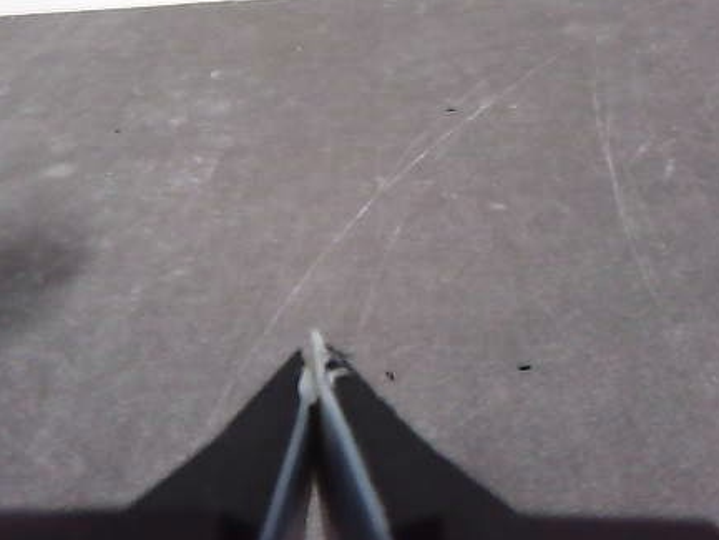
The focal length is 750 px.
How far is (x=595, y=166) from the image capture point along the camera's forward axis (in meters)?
0.418

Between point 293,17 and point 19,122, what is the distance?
0.856 ft

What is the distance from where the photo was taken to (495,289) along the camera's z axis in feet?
1.105

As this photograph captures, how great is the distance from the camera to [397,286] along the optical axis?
0.342 meters

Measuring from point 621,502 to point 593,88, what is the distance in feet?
1.053

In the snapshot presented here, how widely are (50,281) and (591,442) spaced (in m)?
0.251

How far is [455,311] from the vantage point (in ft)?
1.072

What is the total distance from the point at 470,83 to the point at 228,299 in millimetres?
264

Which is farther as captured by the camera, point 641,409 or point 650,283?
point 650,283

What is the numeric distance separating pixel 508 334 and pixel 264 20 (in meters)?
0.436

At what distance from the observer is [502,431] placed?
0.904 ft

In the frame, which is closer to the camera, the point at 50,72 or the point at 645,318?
the point at 645,318

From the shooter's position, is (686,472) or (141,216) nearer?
(686,472)

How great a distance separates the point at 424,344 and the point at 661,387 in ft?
0.292

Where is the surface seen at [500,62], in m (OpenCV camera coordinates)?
(0.102, -0.151, 0.543)

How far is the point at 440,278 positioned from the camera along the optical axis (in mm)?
345

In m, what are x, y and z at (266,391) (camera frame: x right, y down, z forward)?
(-0.014, 0.018, 0.111)

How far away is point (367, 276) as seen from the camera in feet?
1.144

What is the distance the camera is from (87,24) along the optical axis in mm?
659

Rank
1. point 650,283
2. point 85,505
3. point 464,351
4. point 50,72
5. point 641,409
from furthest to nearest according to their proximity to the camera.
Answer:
point 50,72
point 650,283
point 464,351
point 641,409
point 85,505

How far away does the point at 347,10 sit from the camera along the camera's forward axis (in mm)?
654

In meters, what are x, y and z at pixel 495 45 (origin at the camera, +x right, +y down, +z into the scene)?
(0.104, -0.171, 0.568)

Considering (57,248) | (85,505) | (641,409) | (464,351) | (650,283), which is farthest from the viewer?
(57,248)
